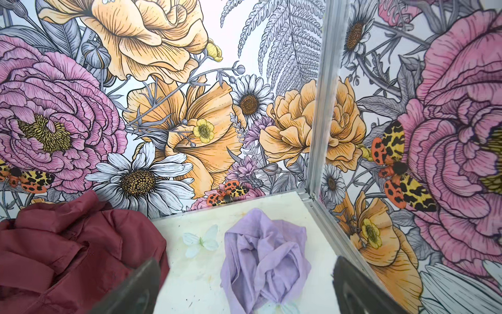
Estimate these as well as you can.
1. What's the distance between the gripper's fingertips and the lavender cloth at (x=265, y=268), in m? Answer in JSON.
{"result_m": 0.270}
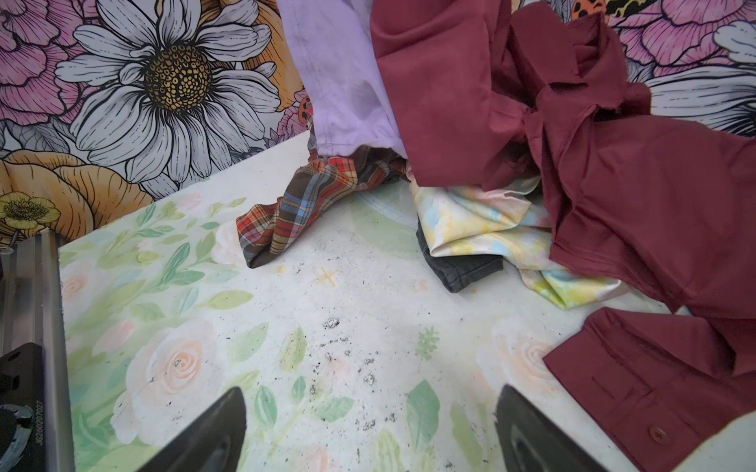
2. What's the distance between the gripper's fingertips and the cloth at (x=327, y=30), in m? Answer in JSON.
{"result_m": 0.259}
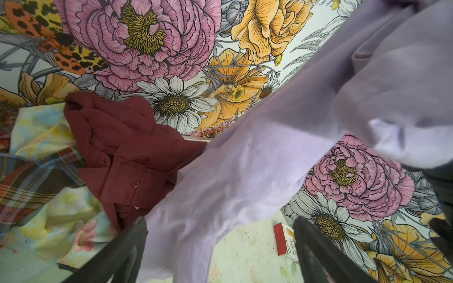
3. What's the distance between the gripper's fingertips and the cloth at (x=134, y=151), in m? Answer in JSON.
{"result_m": 0.275}
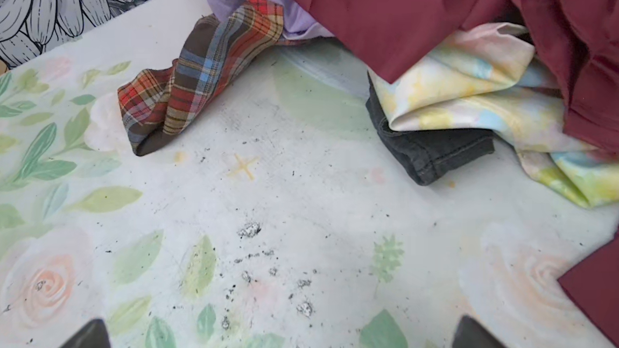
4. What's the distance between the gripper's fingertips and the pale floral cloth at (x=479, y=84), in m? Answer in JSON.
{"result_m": 0.211}
